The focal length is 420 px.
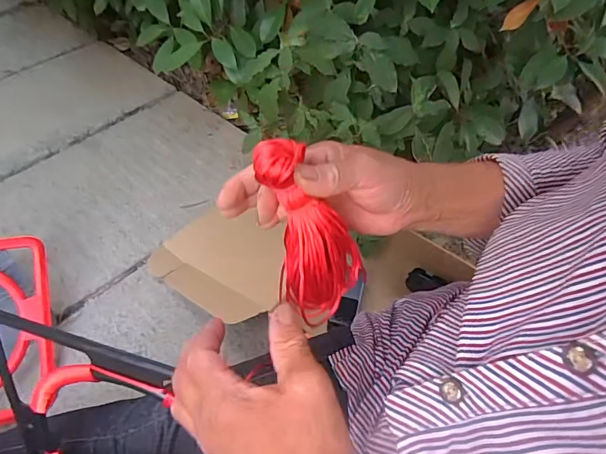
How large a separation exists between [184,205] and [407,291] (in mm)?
557

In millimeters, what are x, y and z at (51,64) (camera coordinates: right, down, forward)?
(-831, -538, 1395)

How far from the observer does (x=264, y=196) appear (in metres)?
0.30

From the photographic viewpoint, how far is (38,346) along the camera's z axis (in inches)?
29.79

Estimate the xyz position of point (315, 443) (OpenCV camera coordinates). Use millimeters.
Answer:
(7, 115, 223)

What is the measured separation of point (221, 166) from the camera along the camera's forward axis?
1120 mm

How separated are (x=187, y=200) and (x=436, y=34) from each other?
0.66 meters

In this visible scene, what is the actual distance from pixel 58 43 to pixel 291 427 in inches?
71.99

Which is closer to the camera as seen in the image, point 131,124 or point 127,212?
point 127,212

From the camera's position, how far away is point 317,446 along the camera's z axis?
0.731 feet

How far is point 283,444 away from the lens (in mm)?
227

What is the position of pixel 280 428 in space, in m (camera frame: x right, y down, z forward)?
(-0.012, 0.110, 0.230)

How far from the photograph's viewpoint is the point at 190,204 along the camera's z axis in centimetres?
102.7

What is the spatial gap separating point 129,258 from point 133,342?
0.20 metres

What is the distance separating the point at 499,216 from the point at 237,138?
936 millimetres

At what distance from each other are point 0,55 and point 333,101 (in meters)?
1.41

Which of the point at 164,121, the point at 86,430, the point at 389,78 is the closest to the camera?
the point at 86,430

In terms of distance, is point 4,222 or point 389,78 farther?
point 4,222

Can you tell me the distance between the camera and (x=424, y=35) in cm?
68.9

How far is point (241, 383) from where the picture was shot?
25.1cm

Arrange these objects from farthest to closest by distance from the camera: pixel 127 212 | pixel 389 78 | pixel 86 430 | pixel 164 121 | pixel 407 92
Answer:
pixel 164 121 → pixel 127 212 → pixel 407 92 → pixel 389 78 → pixel 86 430

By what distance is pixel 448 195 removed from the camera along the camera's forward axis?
34.5 cm
